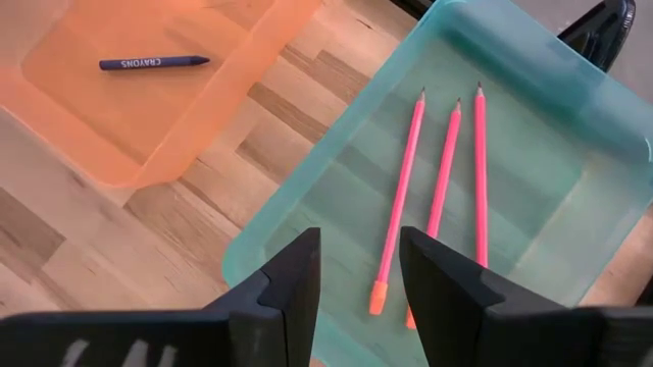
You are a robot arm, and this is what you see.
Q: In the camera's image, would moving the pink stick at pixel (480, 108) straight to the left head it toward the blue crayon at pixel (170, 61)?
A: yes
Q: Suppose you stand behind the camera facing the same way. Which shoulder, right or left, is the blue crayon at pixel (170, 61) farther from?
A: right
